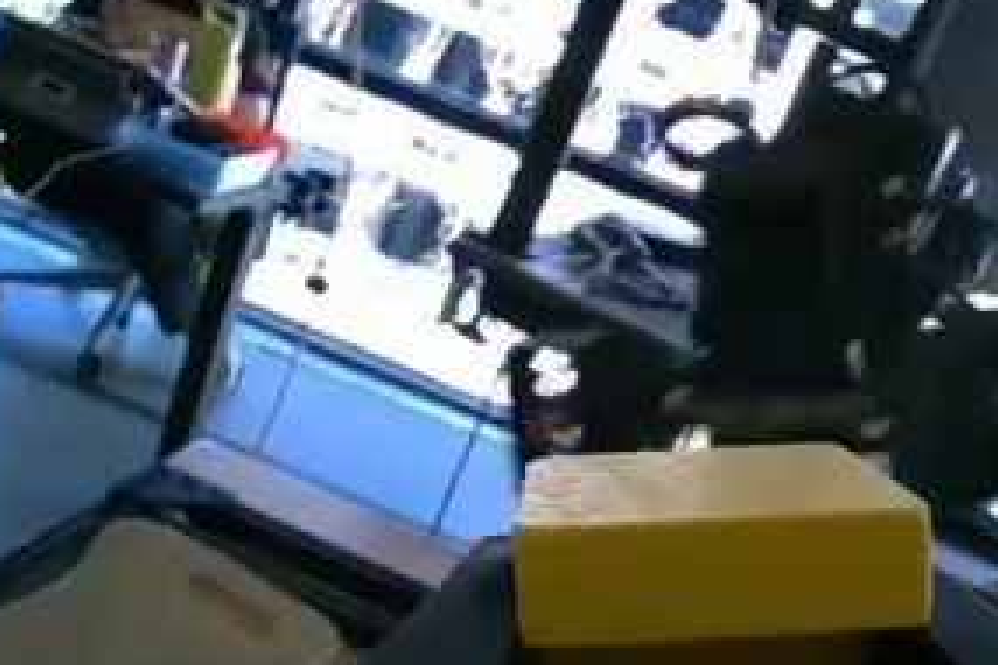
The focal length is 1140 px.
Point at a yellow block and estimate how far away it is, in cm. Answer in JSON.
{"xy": [733, 540], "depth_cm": 8.0}
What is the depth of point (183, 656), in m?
0.584
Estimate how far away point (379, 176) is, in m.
3.419
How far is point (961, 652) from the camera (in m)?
0.078
